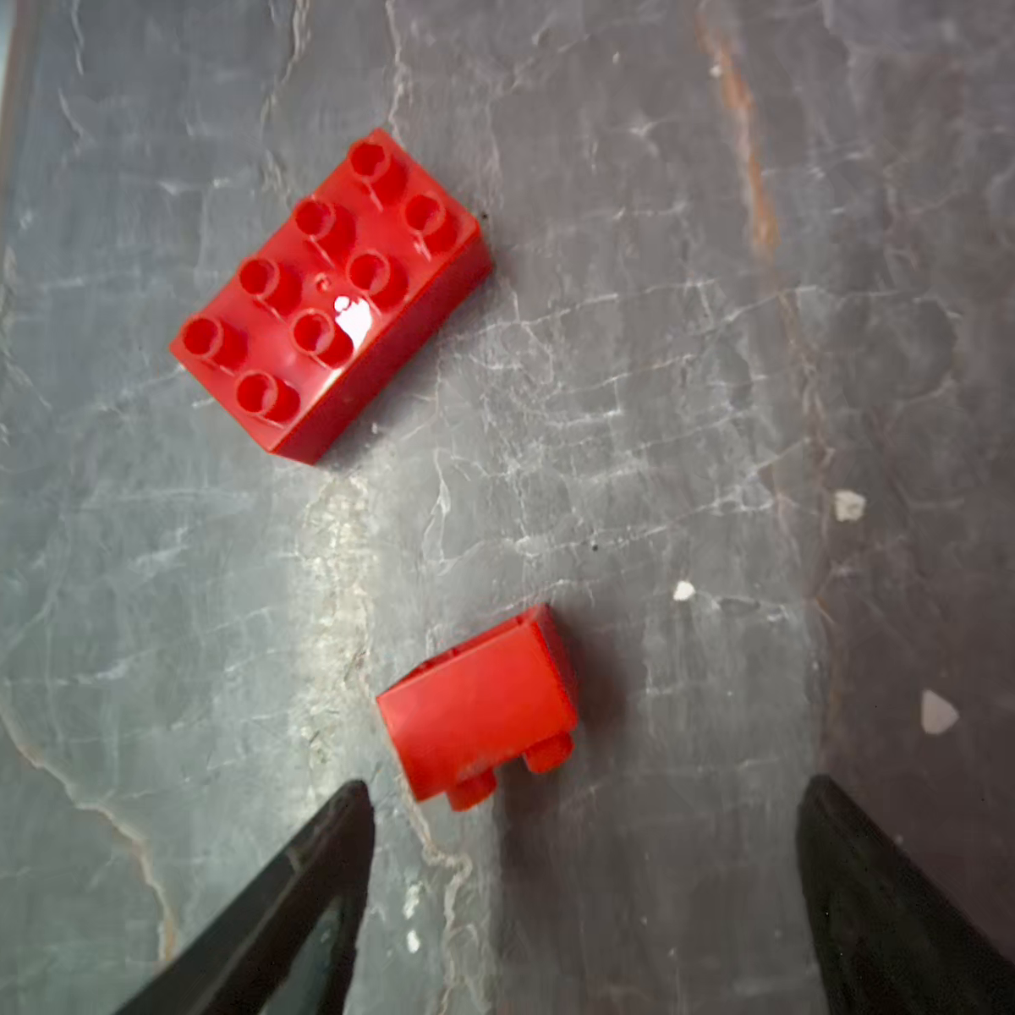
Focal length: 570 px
Should the camera swing right or left to carry the long brick at pixel column 332, row 294 away from the centre of the view? Answer: right
After mirroring the image top-to-bottom, is the long brick at pixel column 332, row 294 on the right or left side? Answer: left
